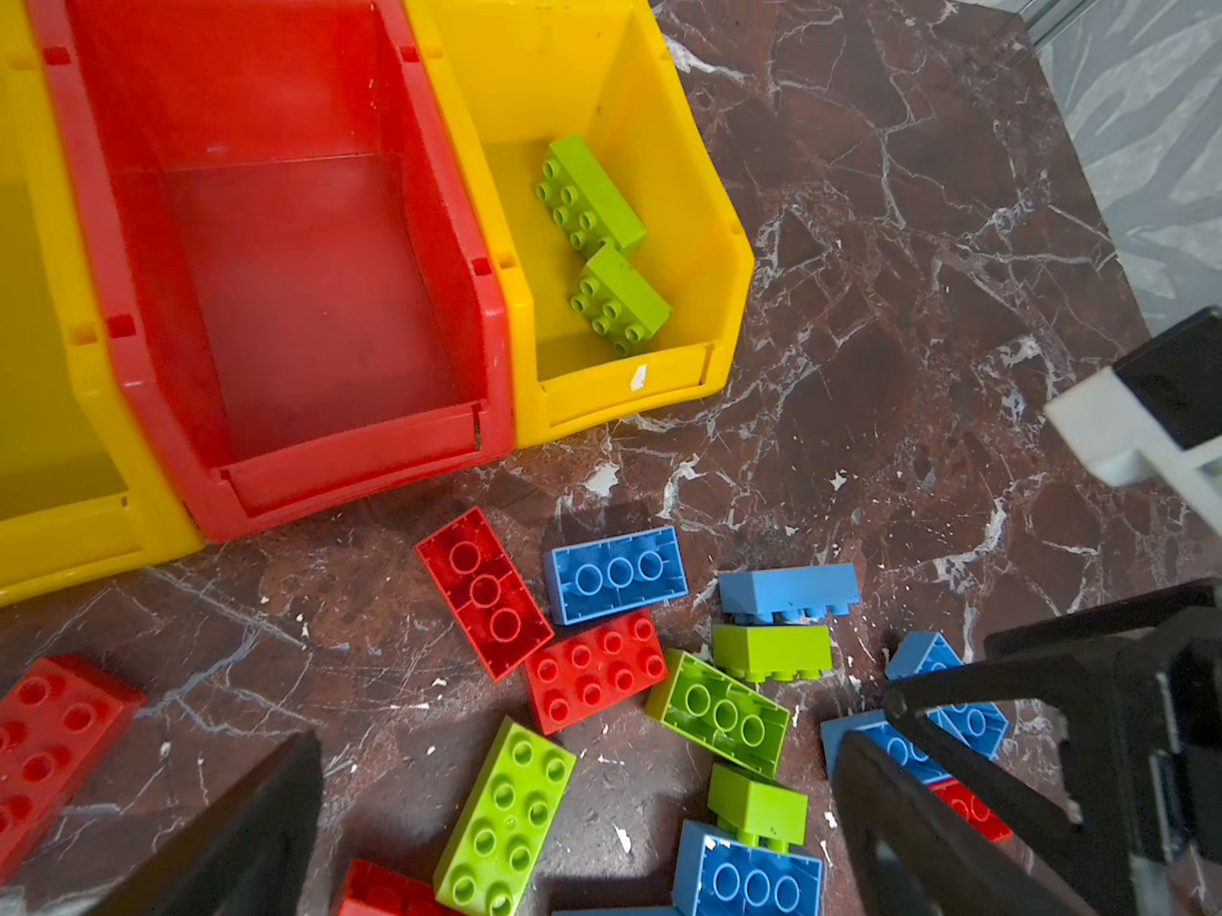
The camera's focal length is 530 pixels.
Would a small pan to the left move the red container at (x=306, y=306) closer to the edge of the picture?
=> no
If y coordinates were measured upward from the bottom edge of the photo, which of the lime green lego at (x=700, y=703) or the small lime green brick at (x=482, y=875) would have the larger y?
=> the lime green lego
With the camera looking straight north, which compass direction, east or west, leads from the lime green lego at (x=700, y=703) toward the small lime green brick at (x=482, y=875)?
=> west
